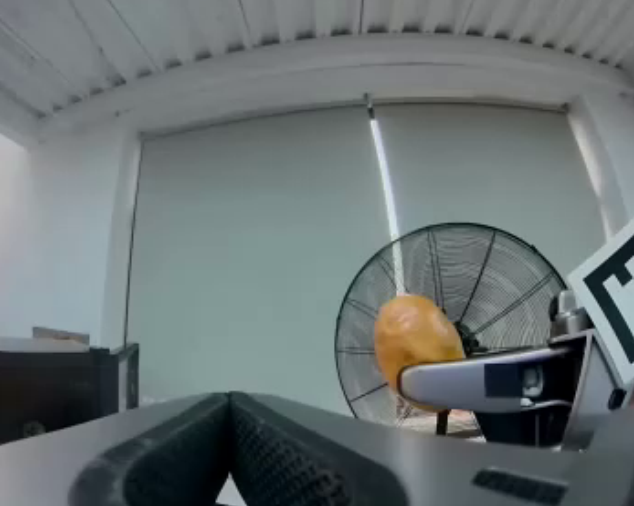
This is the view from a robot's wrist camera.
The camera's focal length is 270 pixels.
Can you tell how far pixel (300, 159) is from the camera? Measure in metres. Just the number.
1.94
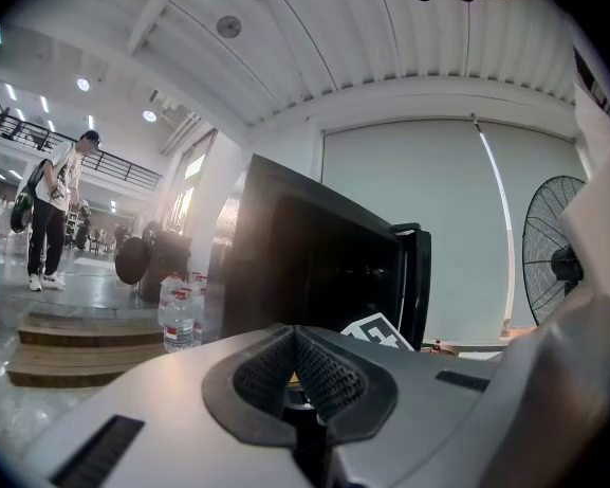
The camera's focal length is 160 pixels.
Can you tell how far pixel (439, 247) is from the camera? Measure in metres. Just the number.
1.16
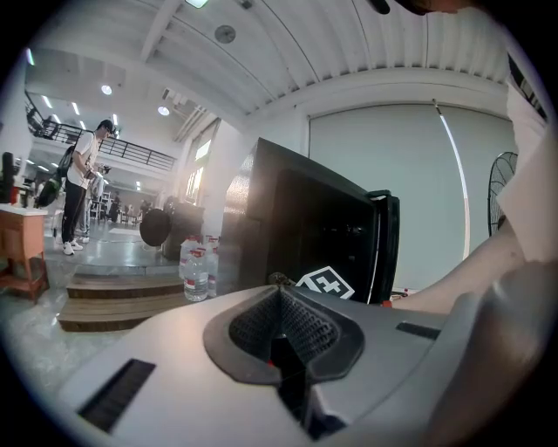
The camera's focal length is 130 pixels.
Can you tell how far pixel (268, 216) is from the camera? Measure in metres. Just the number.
0.17
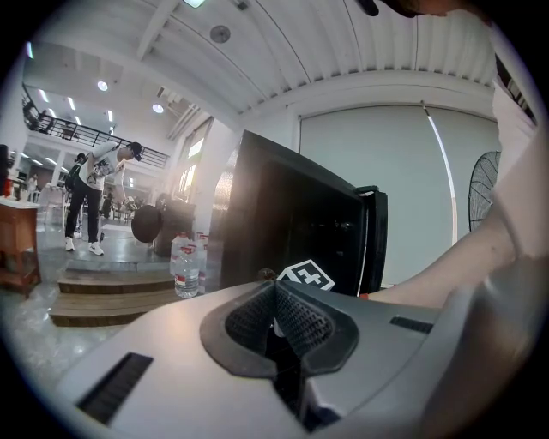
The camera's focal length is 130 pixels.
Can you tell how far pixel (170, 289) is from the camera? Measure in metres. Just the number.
1.13
